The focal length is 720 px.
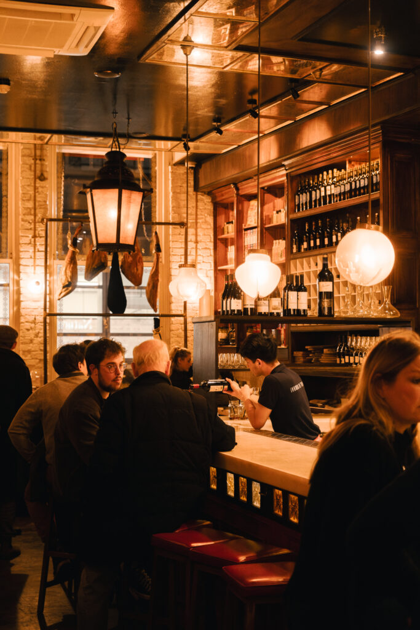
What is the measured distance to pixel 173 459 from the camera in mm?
3490

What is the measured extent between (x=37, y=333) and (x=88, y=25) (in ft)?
18.4

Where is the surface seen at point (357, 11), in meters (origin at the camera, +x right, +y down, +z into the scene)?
(0.97, -1.99, 4.73)

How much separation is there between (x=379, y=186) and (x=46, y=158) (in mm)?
4893

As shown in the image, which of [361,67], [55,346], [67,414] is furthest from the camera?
[55,346]

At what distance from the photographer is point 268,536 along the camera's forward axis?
3.47 m

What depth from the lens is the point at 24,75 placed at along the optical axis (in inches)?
235

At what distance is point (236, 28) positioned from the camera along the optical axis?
15.2ft

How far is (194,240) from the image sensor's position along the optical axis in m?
10.3

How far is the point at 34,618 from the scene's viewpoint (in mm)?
4164

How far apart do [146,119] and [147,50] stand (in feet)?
6.58

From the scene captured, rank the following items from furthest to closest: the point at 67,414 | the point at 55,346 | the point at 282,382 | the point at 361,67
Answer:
the point at 55,346
the point at 361,67
the point at 282,382
the point at 67,414

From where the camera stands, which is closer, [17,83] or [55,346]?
[17,83]

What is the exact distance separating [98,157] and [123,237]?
238 inches

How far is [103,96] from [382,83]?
2.50m

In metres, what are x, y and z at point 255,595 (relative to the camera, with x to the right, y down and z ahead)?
(0.16, 1.00, 2.56)

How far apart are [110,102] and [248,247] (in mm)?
3312

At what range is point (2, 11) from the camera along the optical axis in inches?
170

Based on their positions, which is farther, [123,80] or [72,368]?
[123,80]

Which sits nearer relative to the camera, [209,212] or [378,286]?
[378,286]

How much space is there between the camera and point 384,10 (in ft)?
15.9

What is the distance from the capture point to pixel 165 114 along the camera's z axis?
6977 mm

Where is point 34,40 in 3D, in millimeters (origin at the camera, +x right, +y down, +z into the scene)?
(-1144, -1786, 4691)
